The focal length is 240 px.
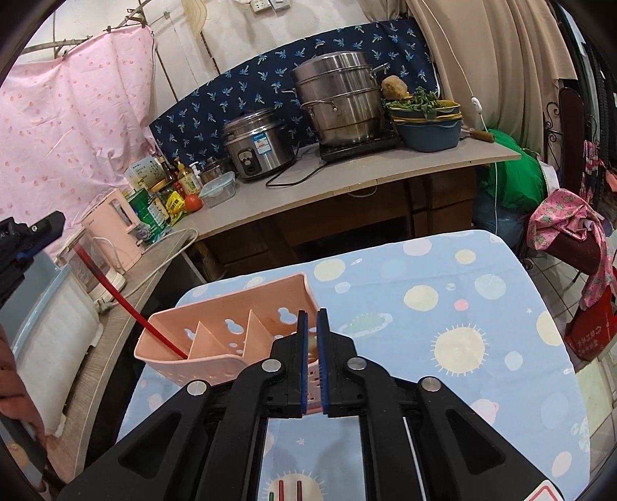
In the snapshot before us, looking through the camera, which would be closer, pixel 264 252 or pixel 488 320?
pixel 488 320

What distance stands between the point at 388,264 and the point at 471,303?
0.15 m

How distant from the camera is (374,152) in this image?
0.73m

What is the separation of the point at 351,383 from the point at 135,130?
53.17 inches

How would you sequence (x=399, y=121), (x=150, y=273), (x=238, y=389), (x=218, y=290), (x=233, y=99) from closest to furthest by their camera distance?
(x=238, y=389)
(x=218, y=290)
(x=150, y=273)
(x=399, y=121)
(x=233, y=99)

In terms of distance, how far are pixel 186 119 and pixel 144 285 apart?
933 mm

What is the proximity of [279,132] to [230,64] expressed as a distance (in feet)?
1.90

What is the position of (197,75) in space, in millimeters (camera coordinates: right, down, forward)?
(-595, -969, 874)

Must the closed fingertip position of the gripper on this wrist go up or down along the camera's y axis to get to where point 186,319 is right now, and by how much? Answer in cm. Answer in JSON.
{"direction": "down", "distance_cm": 2.6}

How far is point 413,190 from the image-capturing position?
699mm

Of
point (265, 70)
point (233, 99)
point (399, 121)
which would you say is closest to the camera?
point (399, 121)

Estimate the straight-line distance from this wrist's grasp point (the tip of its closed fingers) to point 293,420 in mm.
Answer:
174

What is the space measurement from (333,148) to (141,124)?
1013mm

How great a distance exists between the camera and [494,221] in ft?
2.38

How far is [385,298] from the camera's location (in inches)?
12.51

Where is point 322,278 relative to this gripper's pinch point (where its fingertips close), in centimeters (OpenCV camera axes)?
(1.9, -0.5, 26.5)

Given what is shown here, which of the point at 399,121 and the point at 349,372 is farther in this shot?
the point at 399,121

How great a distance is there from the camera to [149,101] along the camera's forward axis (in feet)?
2.82

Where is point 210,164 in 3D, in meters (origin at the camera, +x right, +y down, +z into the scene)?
(-0.477, -0.453, 1.014)

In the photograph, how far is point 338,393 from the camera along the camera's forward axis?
0.217ft

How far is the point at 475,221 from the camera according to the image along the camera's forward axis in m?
0.82

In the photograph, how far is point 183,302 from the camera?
1.611 feet

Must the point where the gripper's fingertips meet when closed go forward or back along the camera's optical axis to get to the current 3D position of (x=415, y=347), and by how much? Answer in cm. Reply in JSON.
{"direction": "forward", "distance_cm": 11.4}

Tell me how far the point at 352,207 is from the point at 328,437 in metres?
0.64

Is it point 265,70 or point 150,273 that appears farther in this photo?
point 265,70

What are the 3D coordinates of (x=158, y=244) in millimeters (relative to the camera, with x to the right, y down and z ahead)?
(-506, -49, 682)

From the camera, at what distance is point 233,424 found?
50 mm
